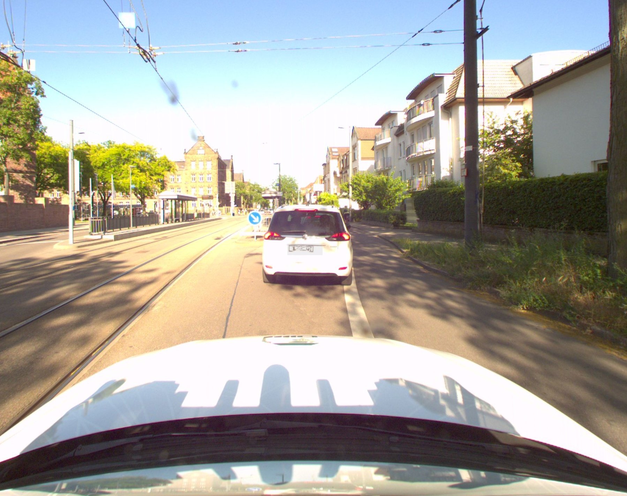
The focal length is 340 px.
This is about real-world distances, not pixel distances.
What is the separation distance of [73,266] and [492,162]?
64.8ft

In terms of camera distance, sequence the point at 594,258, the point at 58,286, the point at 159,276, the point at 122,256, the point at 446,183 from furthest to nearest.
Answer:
1. the point at 446,183
2. the point at 122,256
3. the point at 159,276
4. the point at 58,286
5. the point at 594,258

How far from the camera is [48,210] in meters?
28.3

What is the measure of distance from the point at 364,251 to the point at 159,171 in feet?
168

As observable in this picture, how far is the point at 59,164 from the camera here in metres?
50.2

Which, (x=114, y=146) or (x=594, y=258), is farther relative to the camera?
(x=114, y=146)

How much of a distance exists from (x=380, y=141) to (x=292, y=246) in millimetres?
32701

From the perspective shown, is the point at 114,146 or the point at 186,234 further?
the point at 114,146

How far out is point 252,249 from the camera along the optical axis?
42.1ft

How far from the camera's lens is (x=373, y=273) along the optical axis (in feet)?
27.5

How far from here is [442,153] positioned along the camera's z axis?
24.9 metres

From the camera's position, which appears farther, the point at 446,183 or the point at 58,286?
the point at 446,183

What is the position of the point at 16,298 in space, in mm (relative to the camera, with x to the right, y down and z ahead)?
(-5404, 914, 5869)

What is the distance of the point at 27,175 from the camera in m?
34.7

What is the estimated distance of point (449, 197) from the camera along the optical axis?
15.9 meters

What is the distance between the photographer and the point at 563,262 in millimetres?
5737

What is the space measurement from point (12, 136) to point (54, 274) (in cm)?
3010

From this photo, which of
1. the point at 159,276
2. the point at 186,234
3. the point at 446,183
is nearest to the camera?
the point at 159,276

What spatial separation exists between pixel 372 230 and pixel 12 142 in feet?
107

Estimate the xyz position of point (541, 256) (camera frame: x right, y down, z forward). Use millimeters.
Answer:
(3662, 87, 5888)

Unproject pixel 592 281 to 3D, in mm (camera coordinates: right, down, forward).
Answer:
(3674, 398, 4903)

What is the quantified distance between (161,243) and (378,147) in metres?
29.3

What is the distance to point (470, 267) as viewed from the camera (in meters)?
7.33
